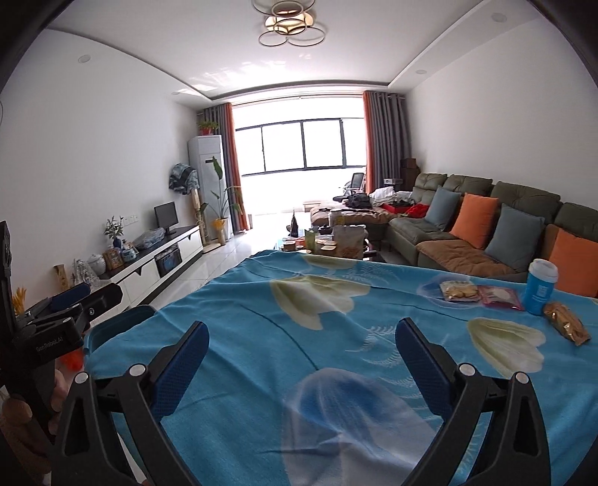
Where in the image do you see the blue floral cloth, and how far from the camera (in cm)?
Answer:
<284, 325>, 29 centimeters
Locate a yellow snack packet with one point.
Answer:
<459, 291>
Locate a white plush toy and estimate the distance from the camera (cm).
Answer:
white plush toy not found
